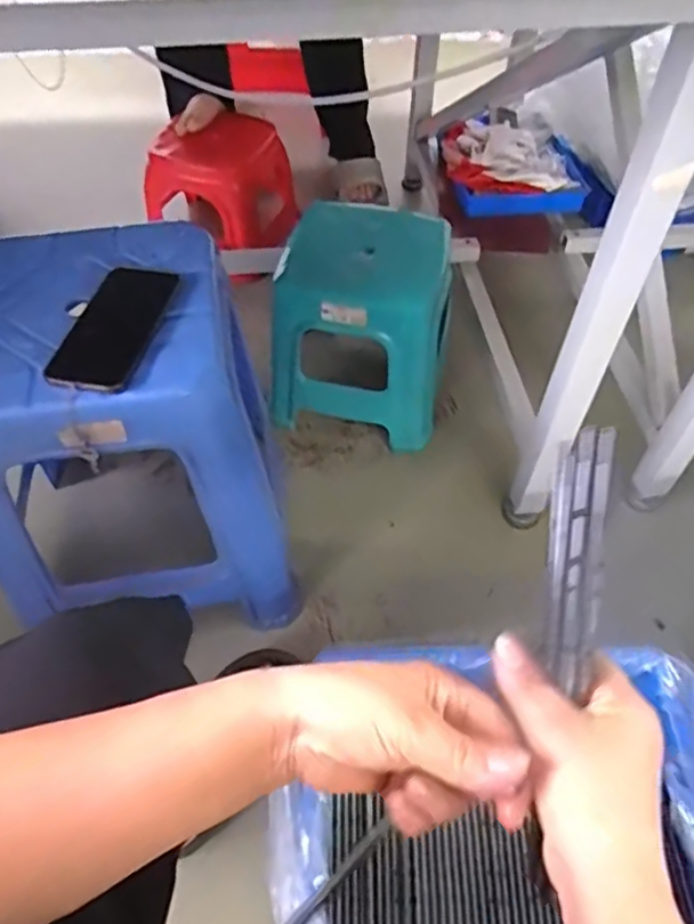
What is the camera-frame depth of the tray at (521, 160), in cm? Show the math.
Edges: (445, 173), (578, 174)
Actual size parallel to the image plane ≈ 24.7 cm
Apparent size = √((578 − 445)² + (174 − 173)²) = 133 px
Focal length ≈ 670 px
Depth = focal length × actual size ÷ apparent size = 670 × 24.7 ÷ 133 = 124.4 cm
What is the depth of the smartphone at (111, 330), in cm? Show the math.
Edges: (149, 270), (77, 388)
Actual size parallel to the image plane ≈ 13.2 cm
Apparent size = √((149 − 77)² + (388 − 270)²) = 138 px
Depth = focal length × actual size ÷ apparent size = 670 × 13.2 ÷ 138 = 64.1 cm
